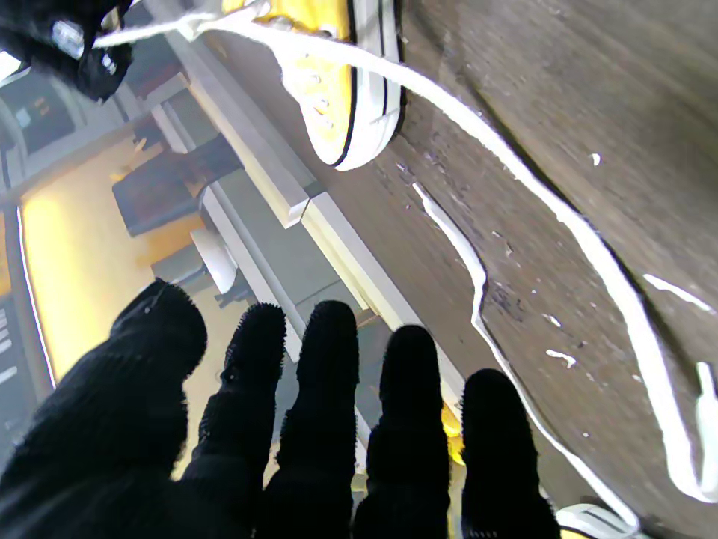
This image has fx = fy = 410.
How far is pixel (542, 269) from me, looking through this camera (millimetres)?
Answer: From the viewpoint of this photo, pixel (542, 269) is 227 mm away.
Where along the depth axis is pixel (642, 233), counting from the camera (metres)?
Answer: Along the camera's viewing axis, pixel (642, 233) is 0.158 m out.
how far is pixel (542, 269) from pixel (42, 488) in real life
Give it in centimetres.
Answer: Measured in 3D, the distance from pixel (42, 488) to pixel (542, 269) is 22.7 cm.
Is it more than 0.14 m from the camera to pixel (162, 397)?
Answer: no
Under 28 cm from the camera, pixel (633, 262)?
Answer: yes
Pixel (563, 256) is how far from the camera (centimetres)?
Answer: Pixel (563, 256) sits 20.6 cm from the camera.
